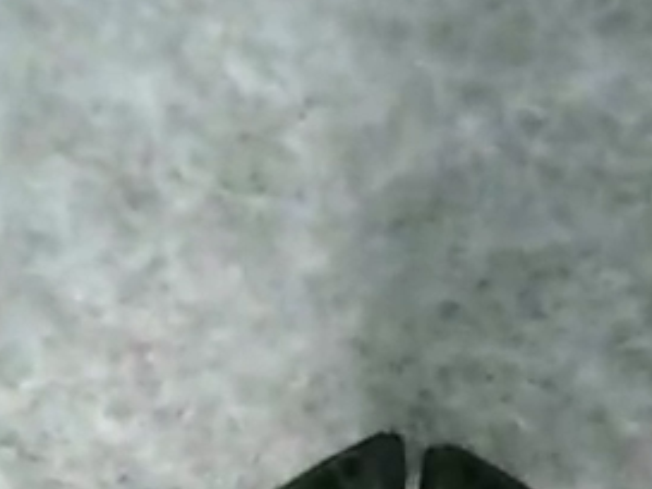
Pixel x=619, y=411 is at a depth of 4.4 inches.
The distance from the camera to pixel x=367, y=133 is 4.1 inches.
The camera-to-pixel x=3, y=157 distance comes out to 4.4 inches.
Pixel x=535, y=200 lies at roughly 4.0 inches from the camera.
